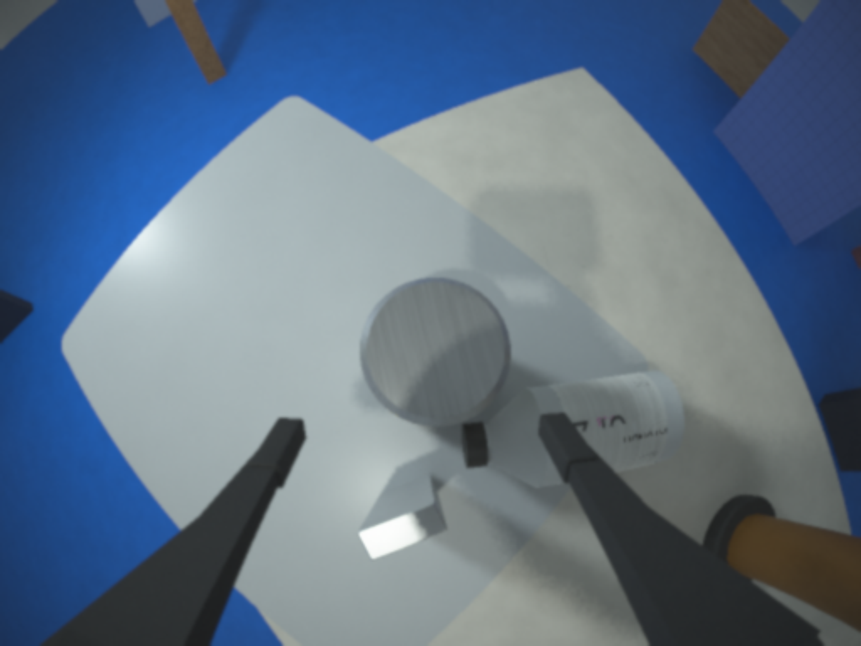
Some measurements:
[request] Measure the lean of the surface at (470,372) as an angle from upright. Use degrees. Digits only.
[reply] 90
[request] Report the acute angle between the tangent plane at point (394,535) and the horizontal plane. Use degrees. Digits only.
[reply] 0
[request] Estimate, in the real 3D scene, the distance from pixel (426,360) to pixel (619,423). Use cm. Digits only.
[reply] 13
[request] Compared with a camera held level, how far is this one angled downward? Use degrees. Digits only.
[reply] 76
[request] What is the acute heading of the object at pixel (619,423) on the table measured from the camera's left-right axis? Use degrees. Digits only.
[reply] 5
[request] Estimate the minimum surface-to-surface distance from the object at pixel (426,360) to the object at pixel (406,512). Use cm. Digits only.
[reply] 4
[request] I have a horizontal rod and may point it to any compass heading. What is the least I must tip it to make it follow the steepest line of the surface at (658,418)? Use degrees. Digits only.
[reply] 1
